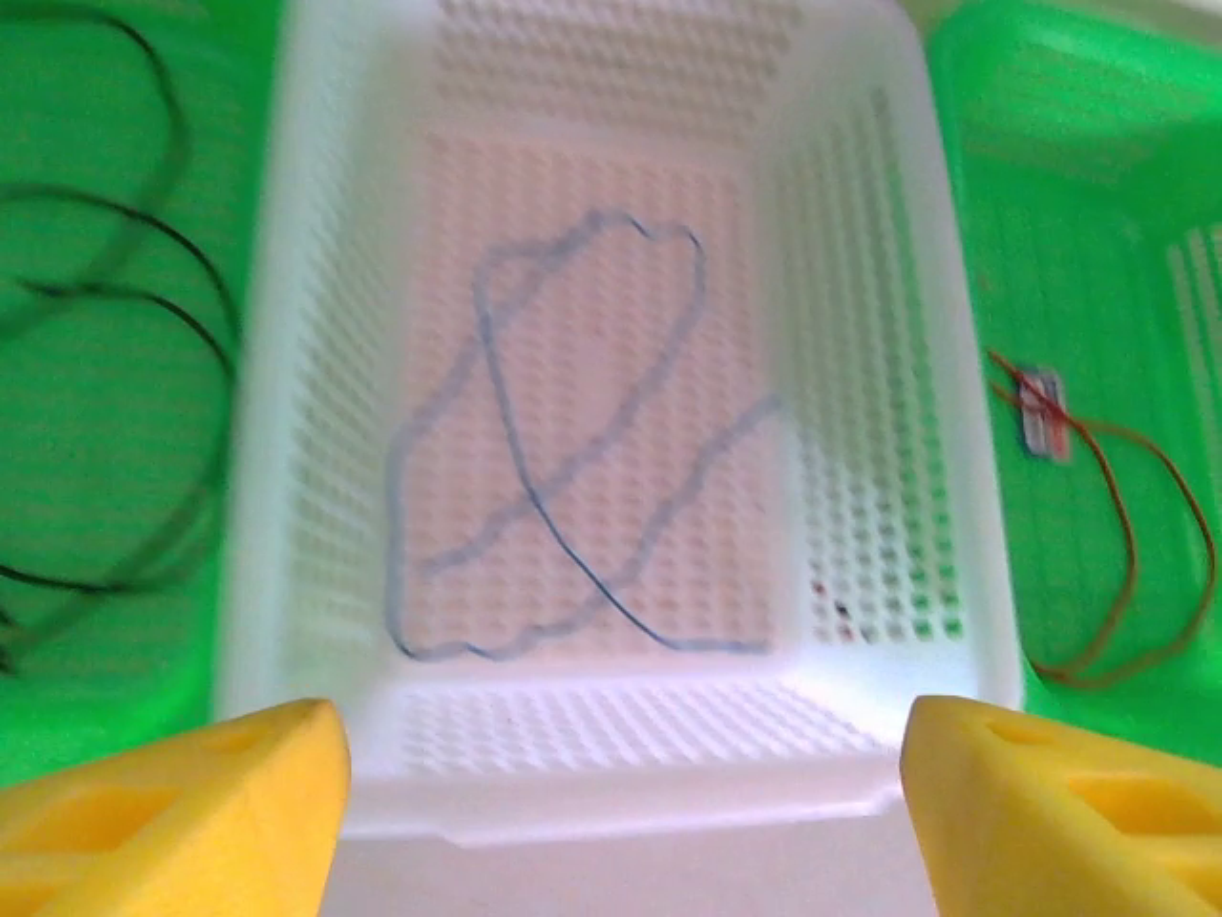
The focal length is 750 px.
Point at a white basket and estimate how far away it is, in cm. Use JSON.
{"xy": [787, 497], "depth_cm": 36.8}
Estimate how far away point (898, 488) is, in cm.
31.5
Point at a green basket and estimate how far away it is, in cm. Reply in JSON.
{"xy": [1079, 119], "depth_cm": 43.6}
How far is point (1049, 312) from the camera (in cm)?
45.4
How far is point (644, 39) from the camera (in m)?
0.35
